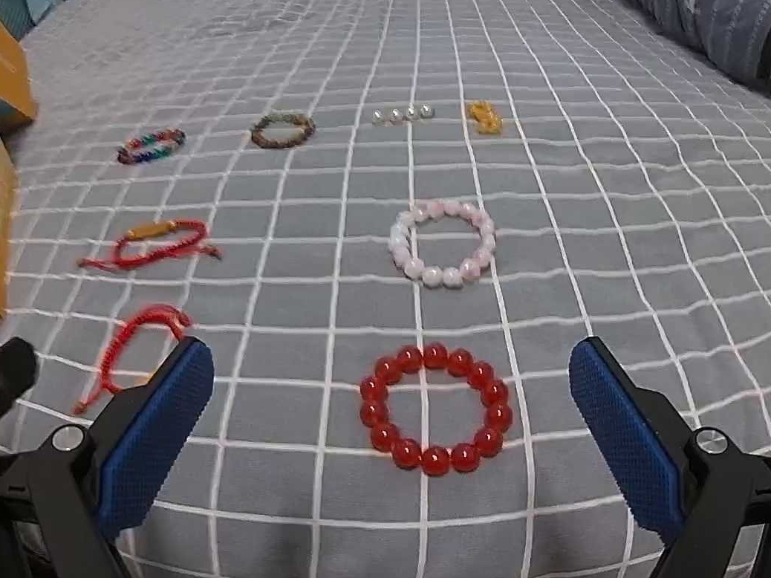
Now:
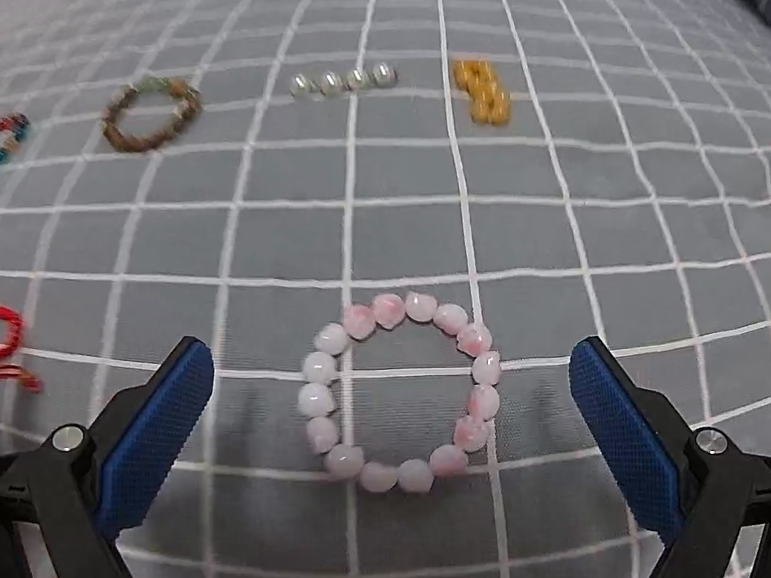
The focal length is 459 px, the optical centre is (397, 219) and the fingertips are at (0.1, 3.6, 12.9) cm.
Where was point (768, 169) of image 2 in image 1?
[679, 148]
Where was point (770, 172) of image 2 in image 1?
[681, 149]
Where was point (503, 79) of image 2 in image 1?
[497, 111]
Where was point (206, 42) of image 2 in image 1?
[311, 96]
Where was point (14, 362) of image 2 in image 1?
[198, 247]
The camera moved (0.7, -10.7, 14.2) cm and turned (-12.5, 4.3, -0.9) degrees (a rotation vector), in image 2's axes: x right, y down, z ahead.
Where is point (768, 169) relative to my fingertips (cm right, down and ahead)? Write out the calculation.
Same point in image 1: (679, 148)
Lens distortion: significant, but it mostly cancels in the depth
Corrected for the turn = (679, 148) rotated by (12.5, -4.3, 0.9) degrees = (650, 50)
Disparity in y = 50 - 169 = -119 px
Pixels from centre = 50 - 219 = -169 px
Depth = (focal length * move down - pixels from centre * move ahead) / disparity = (459 * (-10.7) - (-169) * 14.2) / (-119) = (-4911.3 - (-2399.8)) / (-119) = -2511.5 / (-119) = 21.1 cm
Right of the camera ≈ 22.7 cm
Down from the camera ≈ -3.0 cm
From the fingertips = (right, down, depth) - fingertips = (22.7, -3.0, 21.1) - (0.1, 3.6, 12.9) = (22.6, -6.6, 8.2) cm
Would closing now pinch that exact spot? no
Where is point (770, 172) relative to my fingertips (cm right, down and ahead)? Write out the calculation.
Same point in image 1: (681, 149)
Lens distortion: significant, but it mostly cancels in the depth
Corrected for the turn = (681, 149) rotated by (12.5, -4.3, 0.9) degrees = (652, 51)
Disparity in y = 51 - 172 = -121 px
Pixels from centre = 51 - 219 = -168 px
Depth = (focal length * move down - pixels from centre * move ahead) / disparity = (459 * (-10.7) - (-168) * 14.2) / (-121) = (-4911.3 - (-2385.6)) / (-121) = -2525.7 / (-121) = 20.9 cm
Right of the camera ≈ 22.7 cm
Down from the camera ≈ -2.8 cm
From the fingertips = (right, down, depth) - fingertips = (22.7, -2.8, 20.9) - (0.1, 3.6, 12.9) = (22.6, -6.4, 8.0) cm
Would closing now pinch that exact spot? no
